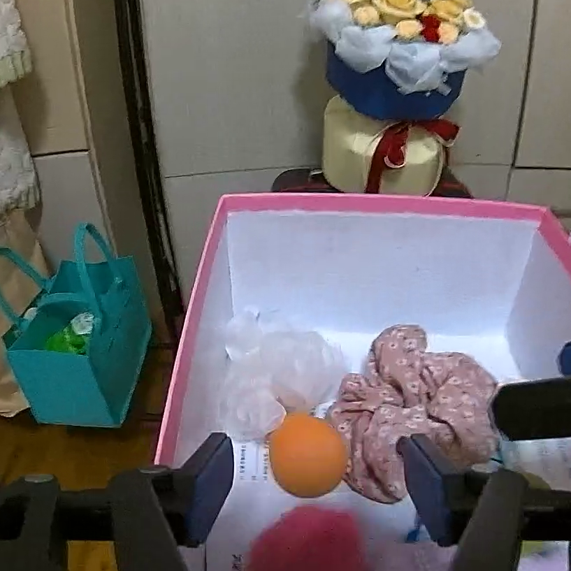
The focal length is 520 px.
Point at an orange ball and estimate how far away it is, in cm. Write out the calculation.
Location: (308, 455)
Edges: (277, 428), (336, 486)
Span in the image = √((336 − 277)² + (486 − 428)²) = 83 px
True span ≈ 4.3 cm
Depth = focal length × true span ÷ span in the image = 520 × 4.3 ÷ 83 = 26.9 cm
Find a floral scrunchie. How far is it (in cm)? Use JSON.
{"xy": [413, 402], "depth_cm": 26.4}
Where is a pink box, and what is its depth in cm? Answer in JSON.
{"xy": [196, 340], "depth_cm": 22.7}
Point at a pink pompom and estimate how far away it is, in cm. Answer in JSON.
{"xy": [308, 549], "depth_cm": 23.6}
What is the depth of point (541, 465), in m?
0.248
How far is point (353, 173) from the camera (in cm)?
77.4
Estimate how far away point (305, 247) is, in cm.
32.0
